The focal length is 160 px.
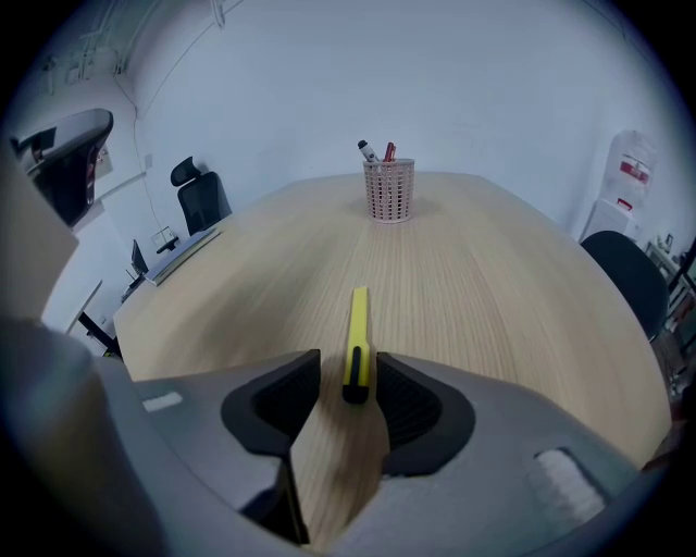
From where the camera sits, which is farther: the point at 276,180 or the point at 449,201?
the point at 276,180

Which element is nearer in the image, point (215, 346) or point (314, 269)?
point (215, 346)

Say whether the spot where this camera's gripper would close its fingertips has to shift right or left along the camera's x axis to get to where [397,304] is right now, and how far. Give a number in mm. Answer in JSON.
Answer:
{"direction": "right", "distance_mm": 50}

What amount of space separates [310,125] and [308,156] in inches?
6.30

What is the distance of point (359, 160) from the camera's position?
720 millimetres

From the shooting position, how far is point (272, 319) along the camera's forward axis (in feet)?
0.47

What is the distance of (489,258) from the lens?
0.17m

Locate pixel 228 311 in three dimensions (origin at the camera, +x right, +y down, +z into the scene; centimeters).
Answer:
(-13.3, 4.2, 15.6)

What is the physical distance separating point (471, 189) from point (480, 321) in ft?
1.60

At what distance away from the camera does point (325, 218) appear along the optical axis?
12.49 inches

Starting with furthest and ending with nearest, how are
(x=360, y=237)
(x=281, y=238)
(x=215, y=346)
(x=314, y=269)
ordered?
(x=281, y=238), (x=360, y=237), (x=314, y=269), (x=215, y=346)

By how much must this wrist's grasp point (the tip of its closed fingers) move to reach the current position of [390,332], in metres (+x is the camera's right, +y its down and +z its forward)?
(0.040, -0.008, 0.015)

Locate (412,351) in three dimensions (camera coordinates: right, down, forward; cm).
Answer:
(4.6, 5.6, 10.7)

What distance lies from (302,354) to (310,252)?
0.510 feet

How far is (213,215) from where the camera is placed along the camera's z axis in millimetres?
1058

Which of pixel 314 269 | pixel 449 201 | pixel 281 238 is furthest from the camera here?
pixel 449 201

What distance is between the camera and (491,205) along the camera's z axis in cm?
29.9

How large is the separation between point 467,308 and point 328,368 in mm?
125

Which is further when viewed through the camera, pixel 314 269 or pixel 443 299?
pixel 314 269

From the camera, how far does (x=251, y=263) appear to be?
0.22 m

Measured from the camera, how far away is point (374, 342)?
0.385ft

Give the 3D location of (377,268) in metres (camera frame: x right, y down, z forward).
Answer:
(0.033, -0.007, 0.181)

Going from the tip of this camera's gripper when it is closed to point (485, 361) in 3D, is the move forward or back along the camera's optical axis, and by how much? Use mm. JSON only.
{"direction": "back", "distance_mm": 18}

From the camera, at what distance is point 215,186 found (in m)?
0.97

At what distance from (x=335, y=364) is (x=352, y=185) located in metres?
0.56

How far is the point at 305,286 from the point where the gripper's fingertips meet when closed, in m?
0.09

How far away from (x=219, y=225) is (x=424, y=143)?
2.889 feet
